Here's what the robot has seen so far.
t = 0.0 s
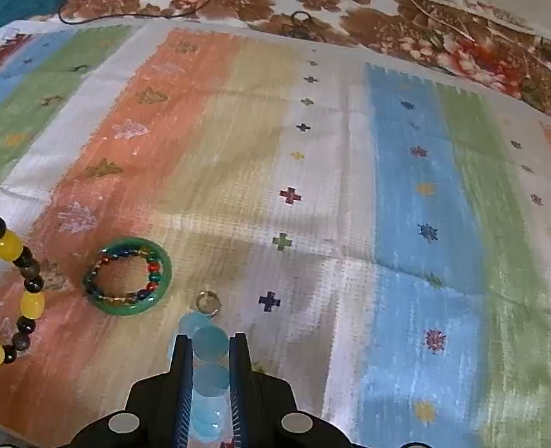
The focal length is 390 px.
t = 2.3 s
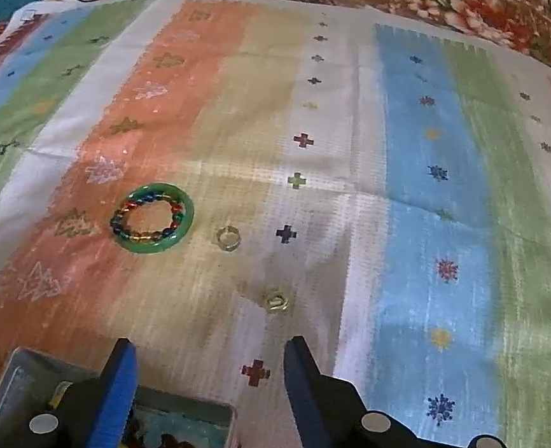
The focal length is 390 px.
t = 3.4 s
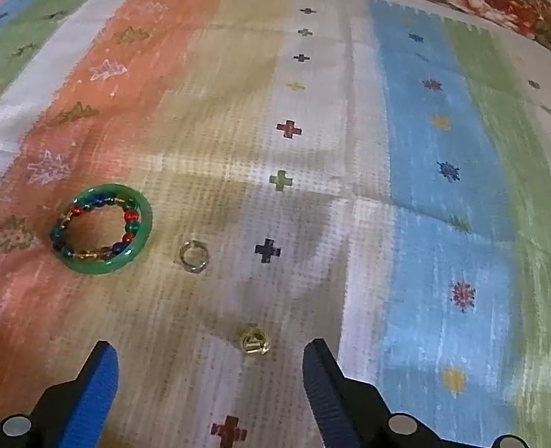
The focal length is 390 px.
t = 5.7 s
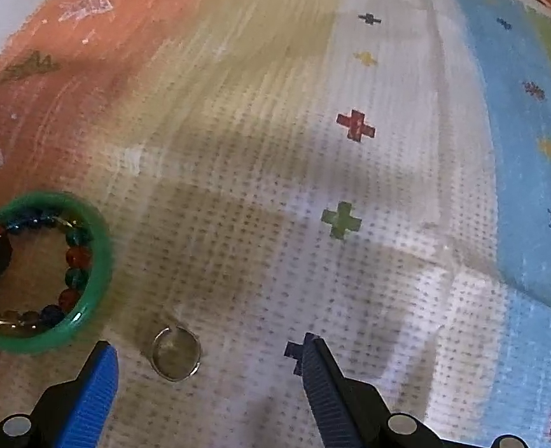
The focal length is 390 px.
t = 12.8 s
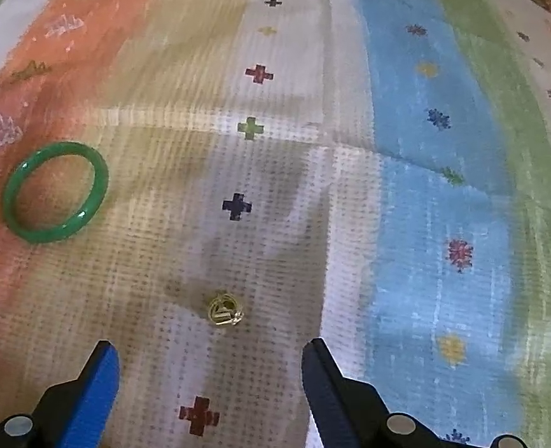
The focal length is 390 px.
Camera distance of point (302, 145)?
Around 24.5 centimetres.
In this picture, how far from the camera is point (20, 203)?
Around 20.9 centimetres.
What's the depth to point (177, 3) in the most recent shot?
Around 31.5 centimetres.
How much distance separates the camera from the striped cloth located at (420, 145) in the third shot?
Around 32.4 centimetres.
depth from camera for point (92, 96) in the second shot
Around 42.7 centimetres.
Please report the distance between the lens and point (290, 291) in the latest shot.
Around 20.2 centimetres.
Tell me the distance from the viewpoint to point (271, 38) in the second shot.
Around 51.2 centimetres.
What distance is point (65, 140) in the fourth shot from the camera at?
Around 16.7 centimetres.
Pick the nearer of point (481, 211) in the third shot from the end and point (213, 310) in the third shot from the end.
Point (213, 310) in the third shot from the end.
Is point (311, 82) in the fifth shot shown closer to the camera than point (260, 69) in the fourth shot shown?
No.
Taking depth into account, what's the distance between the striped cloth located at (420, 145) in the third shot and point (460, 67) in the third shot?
Around 18.7 centimetres.
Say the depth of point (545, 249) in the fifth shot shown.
Around 24.2 centimetres.
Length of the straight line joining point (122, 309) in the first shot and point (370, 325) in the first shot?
Around 19.2 centimetres.
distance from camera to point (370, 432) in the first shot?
Around 24.1 centimetres.
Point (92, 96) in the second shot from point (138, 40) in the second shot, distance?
Around 14.0 centimetres.
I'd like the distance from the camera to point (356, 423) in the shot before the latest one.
Around 7.9 centimetres.
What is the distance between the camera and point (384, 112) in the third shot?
Around 34.0 centimetres.
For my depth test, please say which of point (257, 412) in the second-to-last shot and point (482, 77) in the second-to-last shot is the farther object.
Point (482, 77) in the second-to-last shot.
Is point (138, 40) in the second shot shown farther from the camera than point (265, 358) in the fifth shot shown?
Yes.
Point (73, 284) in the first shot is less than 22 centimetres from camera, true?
No.
